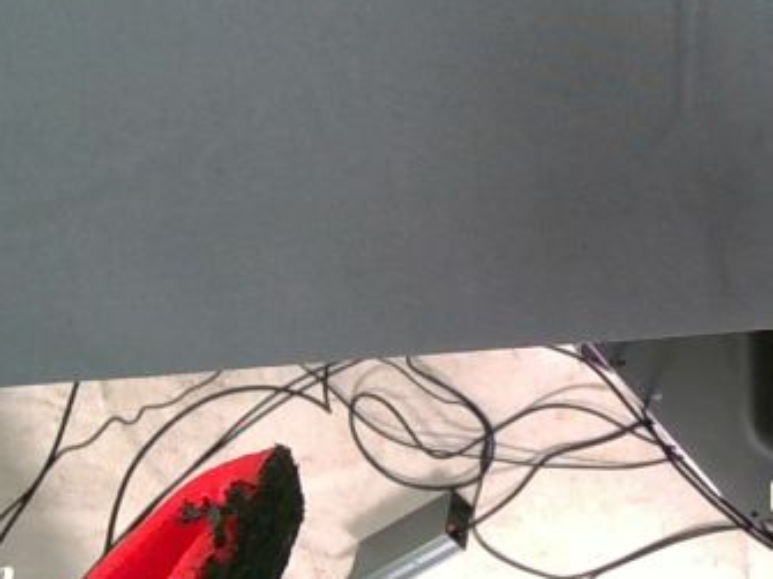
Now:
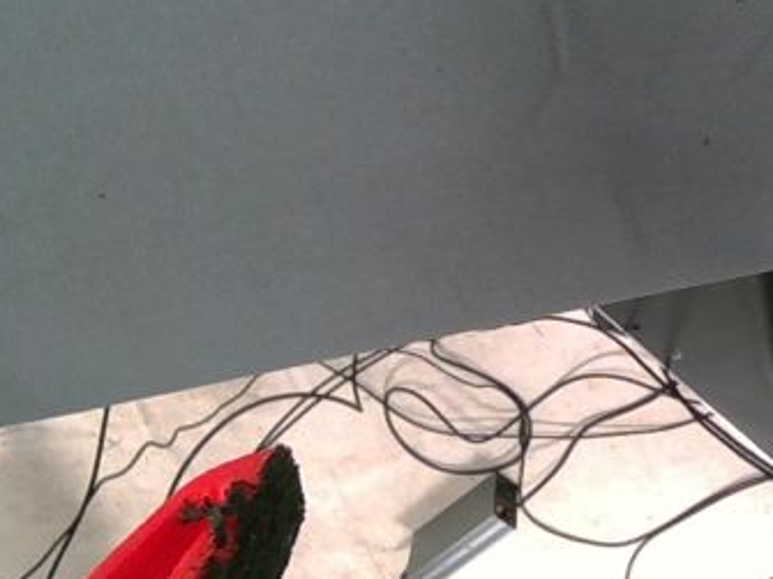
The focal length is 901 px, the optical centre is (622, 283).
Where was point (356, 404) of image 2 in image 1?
[325, 405]
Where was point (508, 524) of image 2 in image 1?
[458, 544]
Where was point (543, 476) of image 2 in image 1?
[499, 500]
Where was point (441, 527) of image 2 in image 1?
[389, 539]
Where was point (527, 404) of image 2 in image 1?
[493, 426]
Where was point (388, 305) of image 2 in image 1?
[472, 312]
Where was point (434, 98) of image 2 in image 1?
[558, 122]
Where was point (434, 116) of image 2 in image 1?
[554, 139]
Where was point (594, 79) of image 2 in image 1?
[709, 125]
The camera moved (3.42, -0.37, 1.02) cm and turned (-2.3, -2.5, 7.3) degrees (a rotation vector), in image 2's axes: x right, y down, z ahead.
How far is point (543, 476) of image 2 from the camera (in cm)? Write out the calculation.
In image 1: (499, 500)
Lens distortion: small
Without the rotation = (499, 500) rotated by (2.3, 2.5, -7.3) degrees = (566, 472)
Disparity in x = 566 - 543 = 23 px
Pixels from centre = 566 - 622 = -56 px
Depth = (focal length * move right - pixels from centre * move ahead) / disparity = (901 * 3.42 - (-56) * 1.02) / 23 = (3081.42 - (-57.12)) / 23 = 3138.54 / 23 = 136.5 cm
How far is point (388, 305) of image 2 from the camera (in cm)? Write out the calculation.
In image 1: (472, 312)
Lens distortion: small
Without the rotation = (472, 312) rotated by (2.3, 2.5, -7.3) degrees = (515, 292)
Disparity in x = 515 - 388 = 127 px
Pixels from centre = 515 - 622 = -107 px
Depth = (focal length * move right - pixels from centre * move ahead) / disparity = (901 * 3.42 - (-107) * 1.02) / 127 = (3081.42 - (-109.14)) / 127 = 3190.56 / 127 = 25.1 cm
